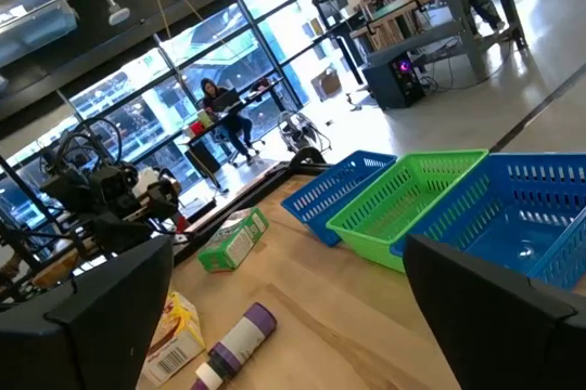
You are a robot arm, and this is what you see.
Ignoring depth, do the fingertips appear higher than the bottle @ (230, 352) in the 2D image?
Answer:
Yes.
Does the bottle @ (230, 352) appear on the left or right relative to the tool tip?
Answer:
The bottle @ (230, 352)? left.
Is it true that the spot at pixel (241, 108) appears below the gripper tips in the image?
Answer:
No.
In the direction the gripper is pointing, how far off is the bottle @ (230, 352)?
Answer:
It's 18.1 cm.
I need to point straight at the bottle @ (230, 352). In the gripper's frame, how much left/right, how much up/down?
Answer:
The gripper should go 4.5 cm to the left and 21.9 cm down.
